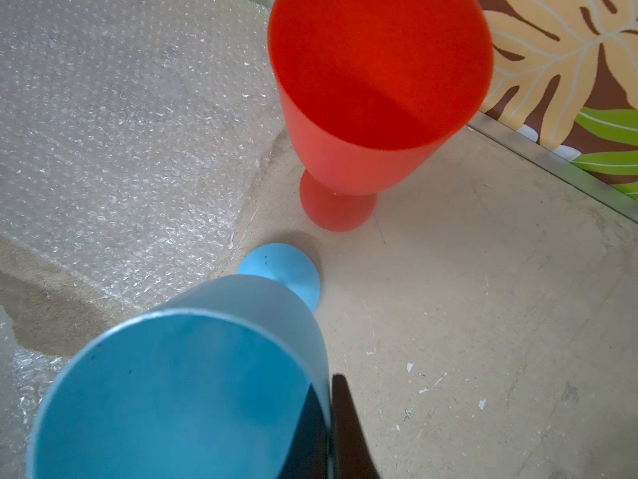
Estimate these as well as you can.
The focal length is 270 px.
Depth to the spot at pixel (573, 463), please. -> 233mm.
Estimate how far the spot at pixel (305, 187) lies from the spot at pixel (523, 260) in the physical scene. -> 224mm.
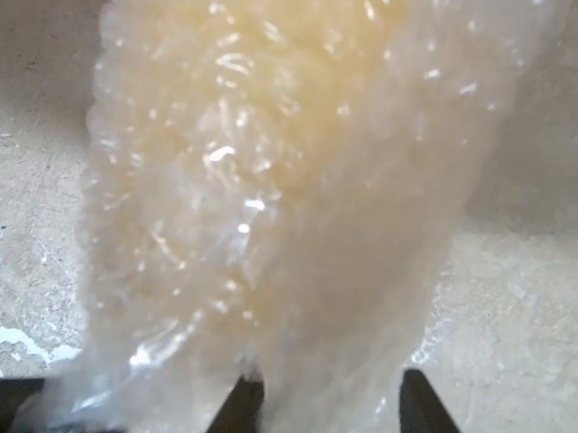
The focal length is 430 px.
Depth to the spot at pixel (558, 390), please. -> 161mm.
Estimate how far the spot at pixel (543, 308) lies from the spot at pixel (448, 293) in the physical scene. -> 34mm.
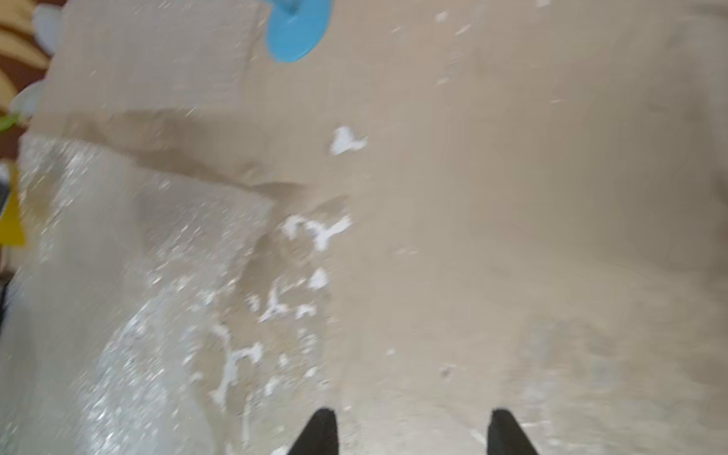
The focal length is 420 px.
Depth to the spot at pixel (239, 218), please. -> 358mm.
Estimate how far the spot at pixel (517, 364) lies from the spot at pixel (466, 351) in the physical scene. -> 30mm.
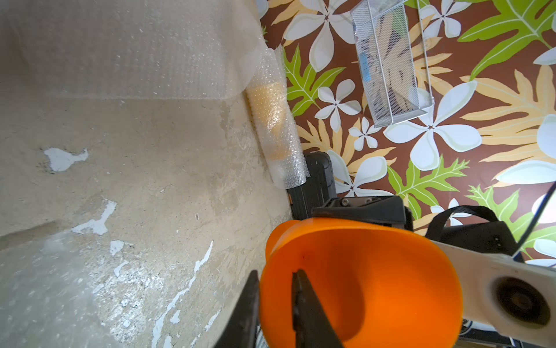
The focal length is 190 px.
Depth to the spot at pixel (179, 281), please. -> 277mm.
Estimate how far the spot at pixel (179, 281) lies from the spot at pixel (225, 165) in the physical scene. -> 196mm.
